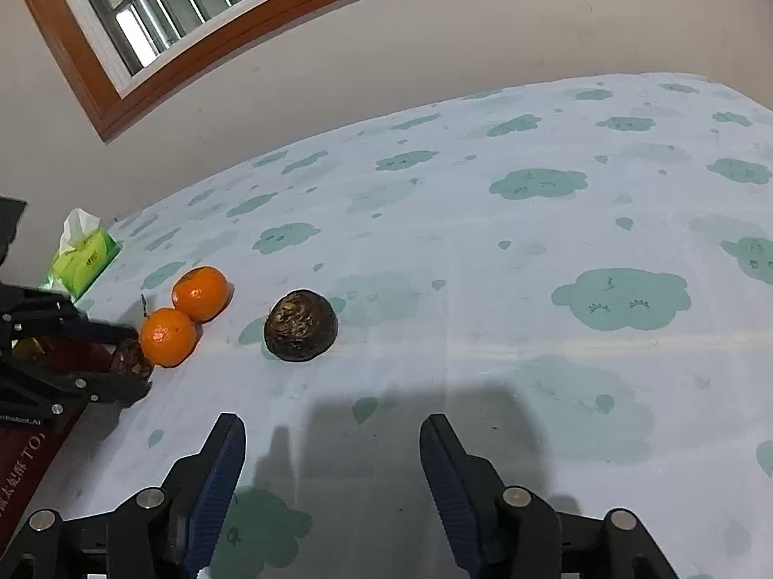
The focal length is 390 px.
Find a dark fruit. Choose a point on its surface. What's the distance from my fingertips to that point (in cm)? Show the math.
Where the fingertips would meet: pixel (334, 430), depth ≈ 12.9 cm
Dark fruit: pixel (300, 328), depth ≈ 18.8 cm
Ahead = object depth - fingertip depth = 18.8 - 12.9 = 5.9 cm
Right of the fingertips ≈ -1.6 cm
Down from the fingertips ≈ -3.4 cm
Distance = sqrt(ahead^2 + right^2 + down^2) = sqrt(5.9^2 + (-1.6)^2 + (-3.4)^2) = 7.0 cm
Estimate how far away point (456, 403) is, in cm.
14.4
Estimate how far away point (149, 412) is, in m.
0.222
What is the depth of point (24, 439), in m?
0.213
